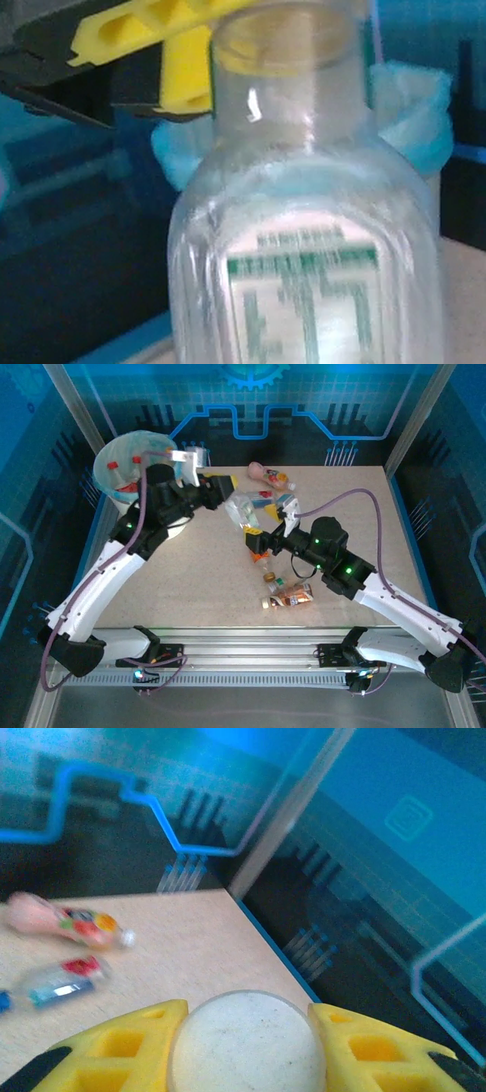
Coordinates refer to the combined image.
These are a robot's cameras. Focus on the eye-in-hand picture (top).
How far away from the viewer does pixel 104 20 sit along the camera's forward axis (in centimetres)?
11.1

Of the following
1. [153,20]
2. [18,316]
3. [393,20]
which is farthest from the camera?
[393,20]

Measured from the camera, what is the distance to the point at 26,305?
2.294 feet

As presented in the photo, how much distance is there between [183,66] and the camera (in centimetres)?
16.7

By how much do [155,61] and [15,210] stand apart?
0.563 m

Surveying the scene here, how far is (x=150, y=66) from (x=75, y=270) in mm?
604

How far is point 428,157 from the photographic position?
43.2cm

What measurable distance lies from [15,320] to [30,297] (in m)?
0.034

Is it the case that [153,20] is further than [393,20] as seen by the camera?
No

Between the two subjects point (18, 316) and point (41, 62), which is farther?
point (18, 316)

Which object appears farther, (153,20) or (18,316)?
(18,316)

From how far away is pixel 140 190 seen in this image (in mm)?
748

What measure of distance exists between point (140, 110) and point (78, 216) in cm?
56.9

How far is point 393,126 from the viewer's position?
0.409m

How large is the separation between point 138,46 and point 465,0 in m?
0.621

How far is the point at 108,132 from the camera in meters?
0.710

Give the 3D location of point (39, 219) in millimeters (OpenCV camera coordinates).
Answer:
(-247, 48, 688)

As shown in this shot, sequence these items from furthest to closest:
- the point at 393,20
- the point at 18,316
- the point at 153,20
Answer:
1. the point at 393,20
2. the point at 18,316
3. the point at 153,20

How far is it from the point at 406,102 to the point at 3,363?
583 mm

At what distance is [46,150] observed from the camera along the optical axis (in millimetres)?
677

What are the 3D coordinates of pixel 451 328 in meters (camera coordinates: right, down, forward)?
(0.250, 0.175, 0.611)

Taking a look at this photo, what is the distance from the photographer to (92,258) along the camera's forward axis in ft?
2.400

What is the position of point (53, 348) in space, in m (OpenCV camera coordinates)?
(-0.251, 0.222, 0.727)
